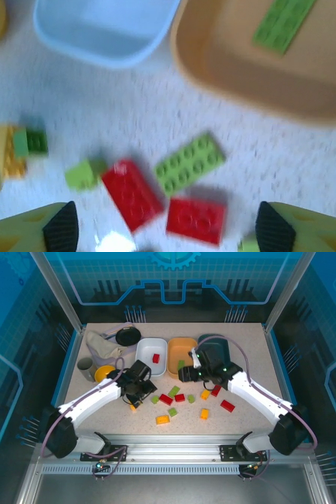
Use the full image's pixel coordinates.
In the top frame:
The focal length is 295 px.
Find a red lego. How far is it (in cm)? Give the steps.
Position in the image: (195, 219)
Endpoints: (167, 215), (224, 225)
Apparent size = √((224 − 167)² + (225 − 215)²) = 58 px
True size ≈ 4.9 cm
Distance from the camera = focal length × true size ÷ apparent size = 295 × 4.9 ÷ 58 = 24.9 cm
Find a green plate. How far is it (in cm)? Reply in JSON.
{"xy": [189, 163], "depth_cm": 27.3}
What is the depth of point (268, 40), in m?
0.265
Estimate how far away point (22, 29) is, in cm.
40.5
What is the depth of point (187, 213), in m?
0.253
